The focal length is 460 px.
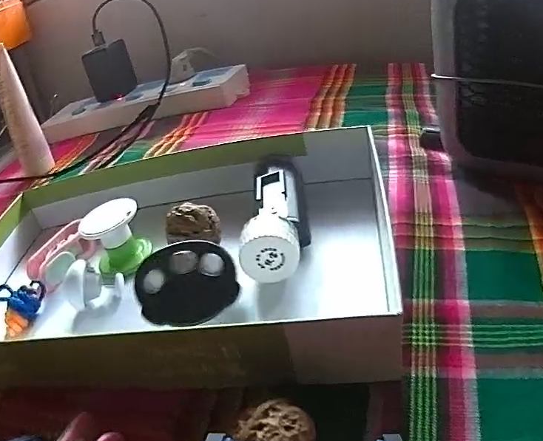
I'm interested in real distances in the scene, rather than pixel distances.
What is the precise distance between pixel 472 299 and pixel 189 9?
540mm

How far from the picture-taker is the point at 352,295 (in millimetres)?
192

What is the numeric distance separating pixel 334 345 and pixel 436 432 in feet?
0.15

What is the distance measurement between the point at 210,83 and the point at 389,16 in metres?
0.24

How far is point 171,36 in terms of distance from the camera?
23.13 inches

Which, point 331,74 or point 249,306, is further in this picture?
point 331,74

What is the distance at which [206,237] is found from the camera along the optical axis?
0.729 feet

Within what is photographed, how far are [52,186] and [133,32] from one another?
390mm

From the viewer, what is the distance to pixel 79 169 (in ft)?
1.34

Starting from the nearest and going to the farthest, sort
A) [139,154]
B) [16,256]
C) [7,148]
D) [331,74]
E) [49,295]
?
[49,295], [16,256], [139,154], [331,74], [7,148]

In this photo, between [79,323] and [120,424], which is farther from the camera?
[79,323]

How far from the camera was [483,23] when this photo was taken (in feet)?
0.68

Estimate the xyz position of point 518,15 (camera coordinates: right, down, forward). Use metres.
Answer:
(0.121, -0.115, 0.195)

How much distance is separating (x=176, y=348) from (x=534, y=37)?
0.23m

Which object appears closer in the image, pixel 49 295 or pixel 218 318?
pixel 218 318

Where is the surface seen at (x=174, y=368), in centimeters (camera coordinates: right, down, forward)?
(-3.6, 5.3, 15.8)

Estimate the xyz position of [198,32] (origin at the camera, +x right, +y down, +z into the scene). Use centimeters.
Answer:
(-9.9, -26.1, 57.9)

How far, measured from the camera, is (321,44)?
0.56 meters

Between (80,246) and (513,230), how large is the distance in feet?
0.80

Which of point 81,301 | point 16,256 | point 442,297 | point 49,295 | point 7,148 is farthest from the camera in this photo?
point 7,148

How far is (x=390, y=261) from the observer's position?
156mm

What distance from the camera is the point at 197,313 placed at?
0.19 metres

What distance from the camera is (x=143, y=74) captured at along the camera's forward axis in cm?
62.2
